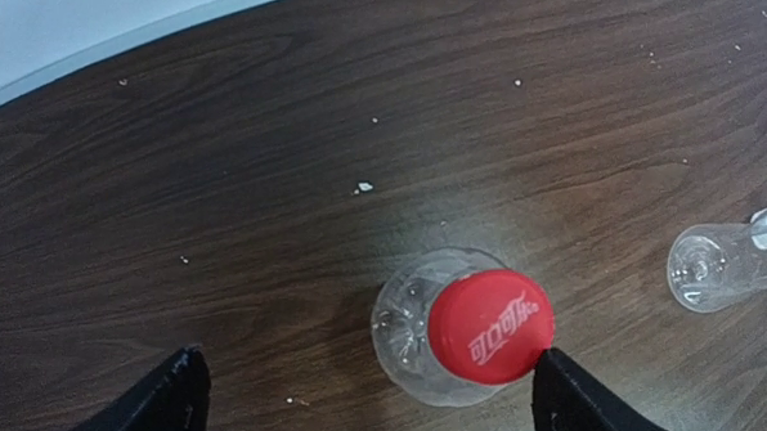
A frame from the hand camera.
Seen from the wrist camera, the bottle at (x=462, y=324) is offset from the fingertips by 0.8 inches right.
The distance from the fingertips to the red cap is 1.2 inches.
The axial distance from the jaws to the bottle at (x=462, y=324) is 0.3 inches.
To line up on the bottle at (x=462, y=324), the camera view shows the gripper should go up.
